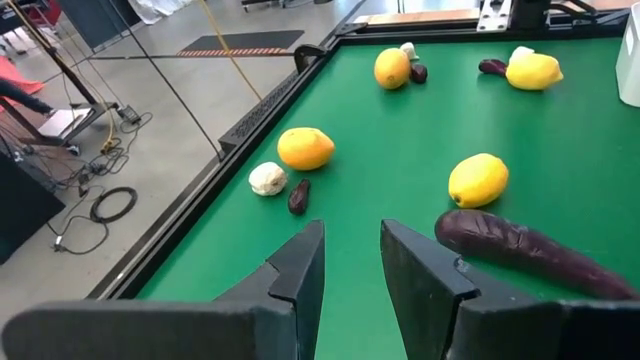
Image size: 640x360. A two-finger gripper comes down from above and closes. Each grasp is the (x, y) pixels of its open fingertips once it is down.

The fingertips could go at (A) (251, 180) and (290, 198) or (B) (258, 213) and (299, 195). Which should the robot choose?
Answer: A

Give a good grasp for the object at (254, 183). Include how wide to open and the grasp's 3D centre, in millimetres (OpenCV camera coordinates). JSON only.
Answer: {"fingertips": [[245, 188], [300, 183]], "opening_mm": 78, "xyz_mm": [-67, 4, 433]}

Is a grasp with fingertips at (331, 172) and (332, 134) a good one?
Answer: No

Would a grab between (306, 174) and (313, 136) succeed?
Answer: Yes

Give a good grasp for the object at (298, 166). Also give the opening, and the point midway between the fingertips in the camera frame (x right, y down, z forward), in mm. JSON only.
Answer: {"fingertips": [[277, 164], [337, 140]], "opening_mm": 88, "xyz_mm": [-21, -42, 441]}

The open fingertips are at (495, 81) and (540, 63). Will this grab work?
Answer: Yes

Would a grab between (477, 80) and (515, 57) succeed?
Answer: No

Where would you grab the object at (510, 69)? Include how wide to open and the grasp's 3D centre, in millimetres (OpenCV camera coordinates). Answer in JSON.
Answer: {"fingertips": [[500, 72], [566, 83]], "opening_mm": 87, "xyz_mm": [303, -153, 466]}

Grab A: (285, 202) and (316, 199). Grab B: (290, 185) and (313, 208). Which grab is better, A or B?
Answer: A

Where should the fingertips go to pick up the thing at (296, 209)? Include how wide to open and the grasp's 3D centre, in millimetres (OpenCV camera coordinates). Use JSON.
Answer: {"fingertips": [[285, 200], [317, 198]], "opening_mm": 41, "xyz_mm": [-27, 20, 411]}

